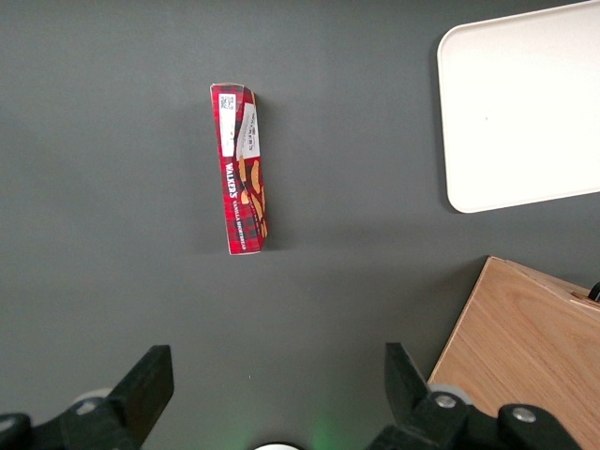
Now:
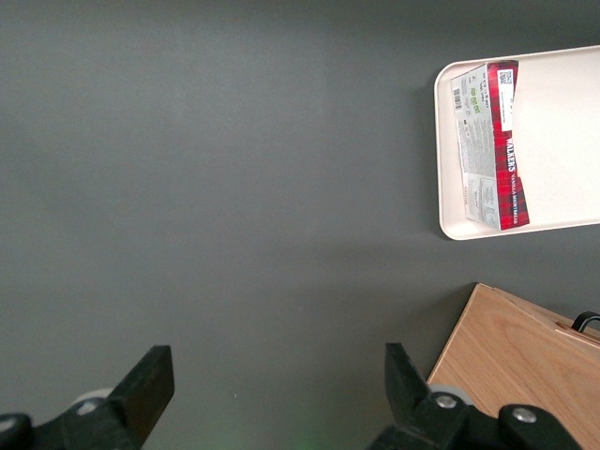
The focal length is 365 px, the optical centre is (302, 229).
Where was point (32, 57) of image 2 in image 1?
[24, 48]
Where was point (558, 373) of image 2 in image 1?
[572, 344]
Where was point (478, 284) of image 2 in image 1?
[490, 257]
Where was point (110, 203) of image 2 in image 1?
[113, 193]
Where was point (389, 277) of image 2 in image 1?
[398, 254]
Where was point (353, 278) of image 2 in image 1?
[361, 257]
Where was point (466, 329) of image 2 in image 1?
[478, 303]
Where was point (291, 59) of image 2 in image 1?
[286, 34]
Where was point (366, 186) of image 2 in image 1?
[370, 162]
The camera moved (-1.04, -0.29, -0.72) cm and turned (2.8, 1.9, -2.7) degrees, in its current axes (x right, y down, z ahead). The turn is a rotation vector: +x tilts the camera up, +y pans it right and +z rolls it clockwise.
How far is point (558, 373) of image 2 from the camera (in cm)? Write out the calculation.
Same point in image 1: (572, 344)
Lens distortion: small
Corrected for the turn = (572, 344) rotated by (-2.8, -1.9, 2.7) degrees = (552, 373)
Disparity in x = 552 - 558 = -6 px, too small to triangulate
Depth ~ 39.8 cm
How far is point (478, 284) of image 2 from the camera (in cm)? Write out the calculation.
Same point in image 1: (490, 257)
Lens distortion: small
Corrected for the turn = (490, 257) rotated by (-2.8, -1.9, 2.7) degrees = (474, 283)
Disparity in x = 474 - 478 = -4 px, too small to triangulate
Depth ~ 59.5 cm
